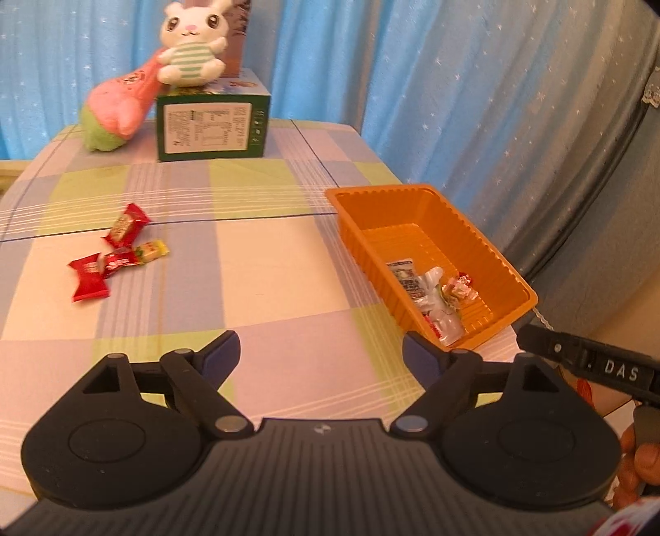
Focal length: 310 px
How far does the camera sit from the pastel checked tablecloth near (268, 268)?
=> 15.0 in
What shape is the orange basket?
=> It is a rectangle with rounded corners.
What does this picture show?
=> A black gripper faces a table with a checked cloth, where there are some small wrapped snacks, an orange basket, and soft toys by a green box, with blue curtains behind.
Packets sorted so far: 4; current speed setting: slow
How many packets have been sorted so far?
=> 4 packets
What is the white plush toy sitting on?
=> A green box
